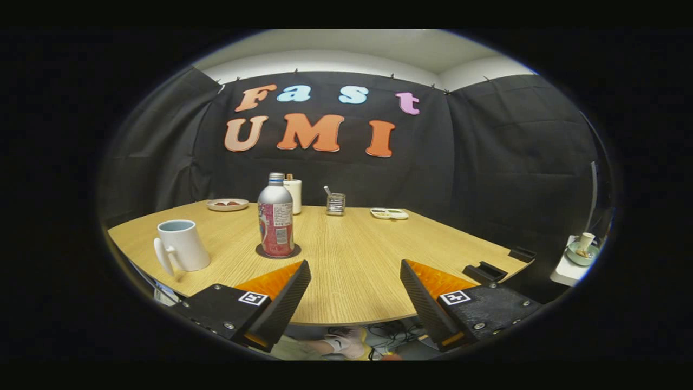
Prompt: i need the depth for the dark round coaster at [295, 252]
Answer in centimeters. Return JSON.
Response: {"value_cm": 35.1}

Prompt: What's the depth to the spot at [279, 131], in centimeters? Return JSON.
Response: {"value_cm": 88.4}

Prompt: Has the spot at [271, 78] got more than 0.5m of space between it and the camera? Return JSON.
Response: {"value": true}

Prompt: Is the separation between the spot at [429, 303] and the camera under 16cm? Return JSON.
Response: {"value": true}

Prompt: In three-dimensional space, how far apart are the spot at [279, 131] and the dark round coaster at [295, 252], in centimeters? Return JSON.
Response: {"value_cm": 84.2}

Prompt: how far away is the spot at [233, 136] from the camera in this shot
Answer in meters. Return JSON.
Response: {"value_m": 0.840}

